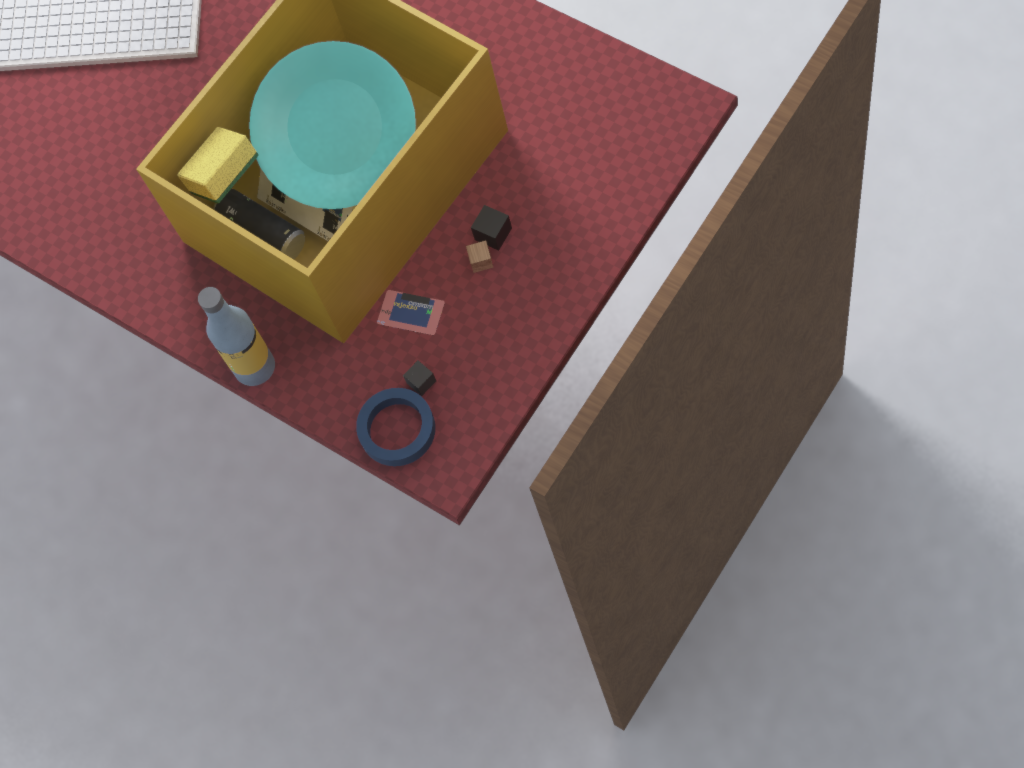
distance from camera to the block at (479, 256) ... 2.60 metres
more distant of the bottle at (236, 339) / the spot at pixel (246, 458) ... the spot at pixel (246, 458)
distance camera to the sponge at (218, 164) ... 2.51 metres
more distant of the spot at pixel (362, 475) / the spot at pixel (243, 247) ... the spot at pixel (362, 475)
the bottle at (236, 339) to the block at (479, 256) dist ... 0.37 metres
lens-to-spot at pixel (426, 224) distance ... 2.64 metres
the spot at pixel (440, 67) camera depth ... 2.64 metres
